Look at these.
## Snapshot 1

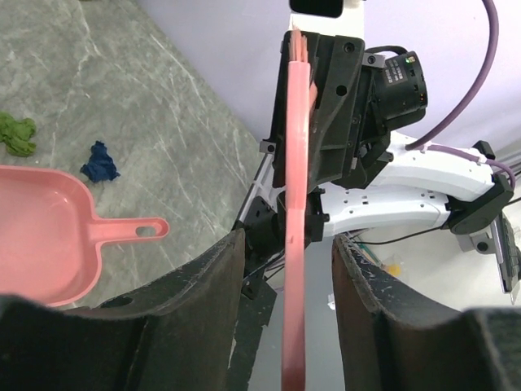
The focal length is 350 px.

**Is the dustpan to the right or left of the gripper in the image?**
Left.

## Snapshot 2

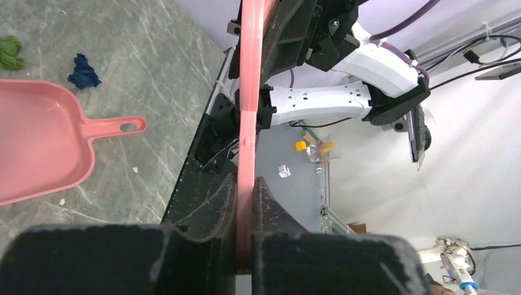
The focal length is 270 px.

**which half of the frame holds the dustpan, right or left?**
Left.

